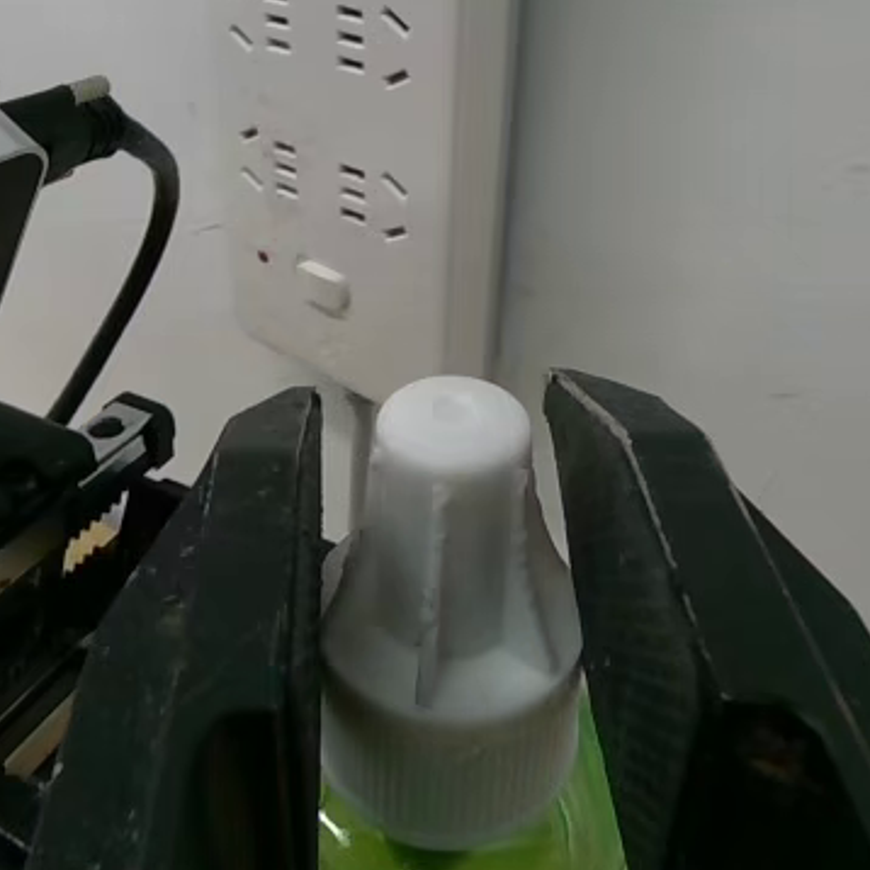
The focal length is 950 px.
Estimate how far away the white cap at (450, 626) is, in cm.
9.3
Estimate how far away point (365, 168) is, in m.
0.25
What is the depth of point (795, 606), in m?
0.07
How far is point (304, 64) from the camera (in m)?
0.24
